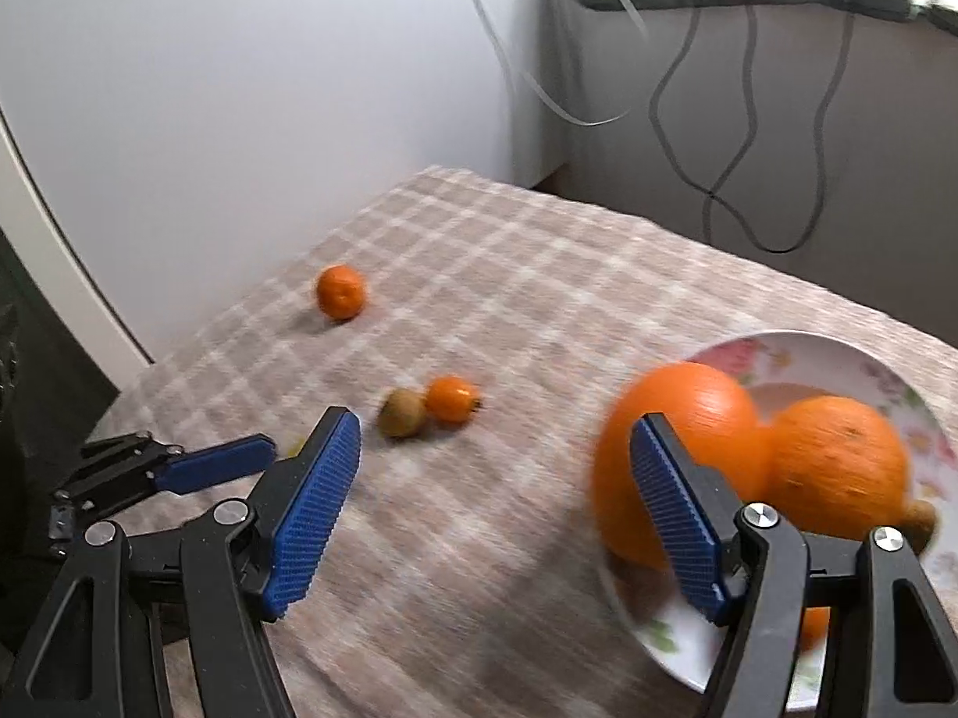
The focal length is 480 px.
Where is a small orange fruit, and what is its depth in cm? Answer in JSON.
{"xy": [342, 289], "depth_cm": 32.3}
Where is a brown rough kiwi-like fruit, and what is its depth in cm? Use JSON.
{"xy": [403, 415], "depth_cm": 24.6}
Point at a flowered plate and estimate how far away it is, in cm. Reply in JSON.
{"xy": [781, 366], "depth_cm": 20.8}
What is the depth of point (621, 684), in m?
0.134
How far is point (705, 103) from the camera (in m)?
0.491
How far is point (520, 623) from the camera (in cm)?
16.4
